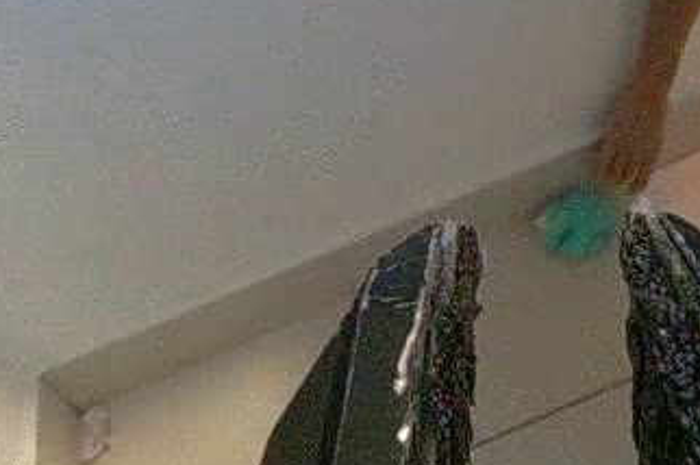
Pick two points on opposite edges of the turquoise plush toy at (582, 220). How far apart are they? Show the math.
Real size ~ 9.6 cm
Edge pixels: (549, 249), (613, 194)
Size in pixels = sqrt((613 - 549)**2 + (249 - 194)**2) = 84 px
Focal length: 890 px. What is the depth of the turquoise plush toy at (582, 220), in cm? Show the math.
Depth = focal length * real size / size in pixels = 890 * 9.6 / 84 = 101.7 cm
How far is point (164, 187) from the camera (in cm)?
84.6
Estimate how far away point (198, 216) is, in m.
0.873
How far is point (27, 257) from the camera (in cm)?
84.9
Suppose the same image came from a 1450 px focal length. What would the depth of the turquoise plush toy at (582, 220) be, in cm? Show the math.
Depth = focal length * real size / size in pixels = 1450 * 9.6 / 84 = 165.7 cm
